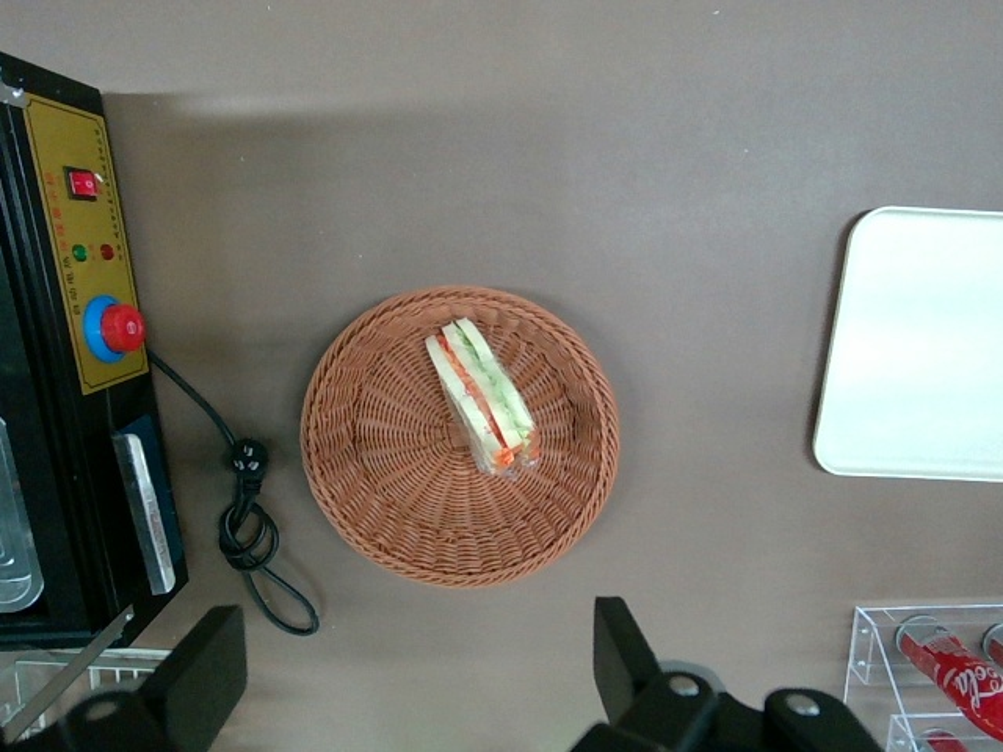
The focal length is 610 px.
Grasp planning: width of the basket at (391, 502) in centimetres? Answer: Looks like 29.2 centimeters.
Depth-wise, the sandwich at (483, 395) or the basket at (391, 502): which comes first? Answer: It looks like the sandwich is nearer.
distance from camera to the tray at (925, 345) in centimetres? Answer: Approximately 59.6 centimeters.
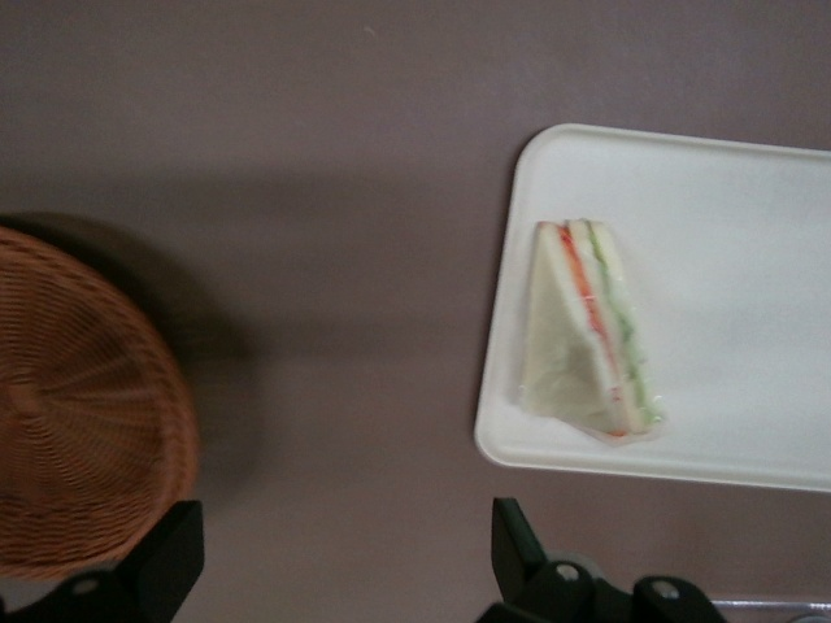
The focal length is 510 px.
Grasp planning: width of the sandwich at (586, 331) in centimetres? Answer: Looks like 8.1 centimeters.
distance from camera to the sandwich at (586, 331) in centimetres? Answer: Approximately 36.0 centimeters.
